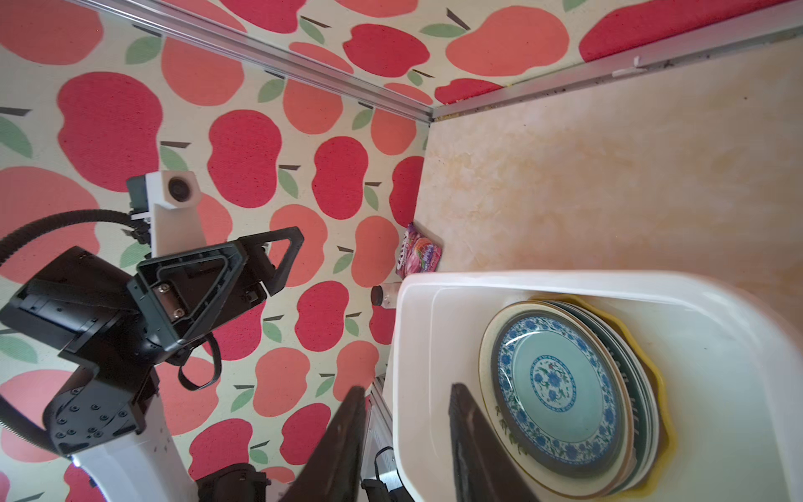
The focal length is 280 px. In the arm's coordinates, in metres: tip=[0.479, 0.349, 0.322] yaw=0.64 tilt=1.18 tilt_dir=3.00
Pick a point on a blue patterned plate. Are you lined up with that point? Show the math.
Blue patterned plate: pixel (560, 391)
Where the gripper would land if lowered straight down: (708, 356)
Gap right in the image ≈ -0.108 m
Gap up in the image ≈ -0.042 m
Image right, in the arm's axes = (cos(yaw), sin(yaw)) = (cos(0.64), sin(0.64)) = (0.802, 0.597)
Image up, in the arm's axes = (-sin(yaw), cos(yaw)) = (-0.597, 0.802)
Move = gap right × image right + gap up × image up = -0.108 × (0.802, 0.597) + (-0.042) × (-0.597, 0.802) = (-0.062, -0.098) m
Target = tip + move = (0.479, 0.349) + (-0.062, -0.098) = (0.417, 0.251) m
Distance to move = √((-0.062)² + (-0.098)²) = 0.116 m
Lined up (within 0.02 m)? 0.116 ≥ 0.02, so no
